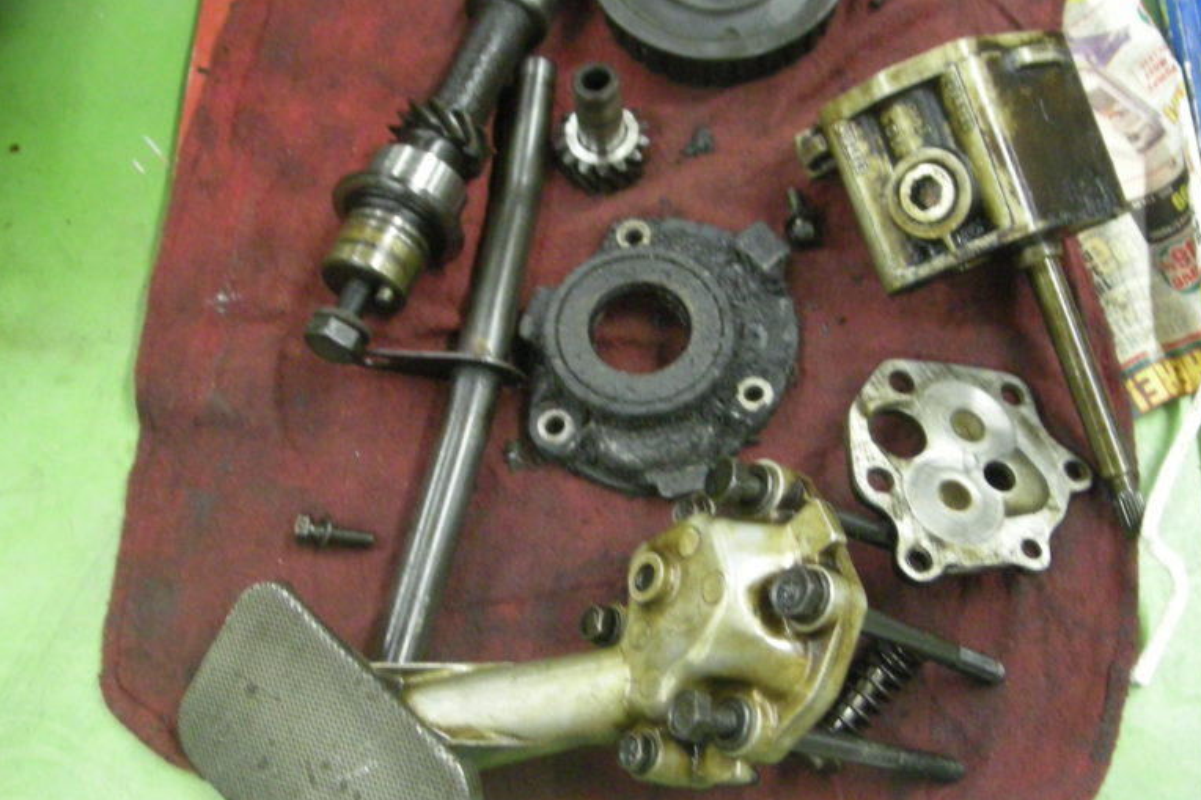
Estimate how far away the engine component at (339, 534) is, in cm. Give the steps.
Endpoints: (292, 528), (376, 541)
True span: about 2.7 cm
Apparent span = sqrt((376 - 292)^2 + (541 - 528)^2) = 85 px
Focal length: about 1630 px
Depth = focal length * true span / apparent span = 1630 * 2.7 / 85 = 51.8 cm
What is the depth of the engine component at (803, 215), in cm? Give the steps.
Endpoints: (795, 187), (795, 249)
True span: about 2.2 cm
Apparent span = 249 - 187 = 62 px
Depth = focal length * true span / apparent span = 1630 * 2.2 / 62 = 57.8 cm
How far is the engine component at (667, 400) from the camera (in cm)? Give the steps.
Endpoints: (669, 218), (669, 501)
True span: about 9.5 cm
Apparent span = 501 - 218 = 283 px
Depth = focal length * true span / apparent span = 1630 * 9.5 / 283 = 54.7 cm
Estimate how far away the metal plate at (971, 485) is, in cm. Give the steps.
Endpoints: (850, 470), (1091, 470)
True span: about 8.0 cm
Apparent span = 1091 - 850 = 241 px
Depth = focal length * true span / apparent span = 1630 * 8.0 / 241 = 54.1 cm
